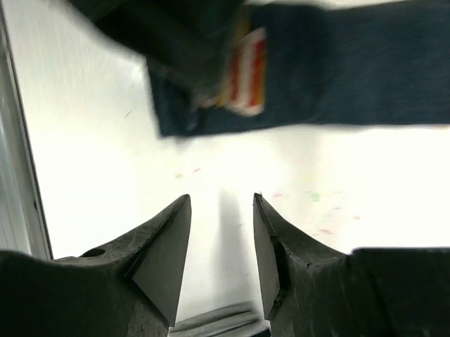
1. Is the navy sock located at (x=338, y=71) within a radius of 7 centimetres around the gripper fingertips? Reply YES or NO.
NO.
